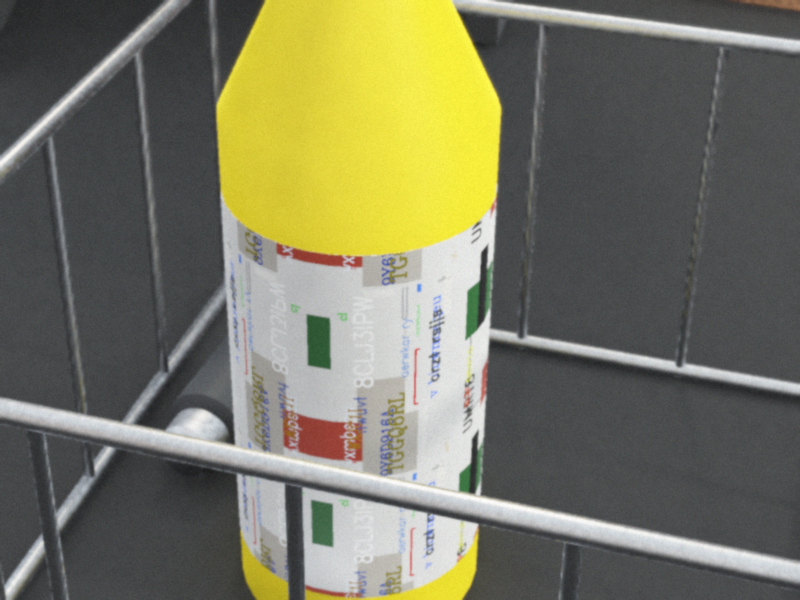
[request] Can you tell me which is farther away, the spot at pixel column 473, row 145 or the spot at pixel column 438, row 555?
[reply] The spot at pixel column 438, row 555
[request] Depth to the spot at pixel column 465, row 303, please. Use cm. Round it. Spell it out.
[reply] Thirty-five centimetres
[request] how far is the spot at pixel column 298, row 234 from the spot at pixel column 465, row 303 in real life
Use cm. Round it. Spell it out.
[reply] Four centimetres
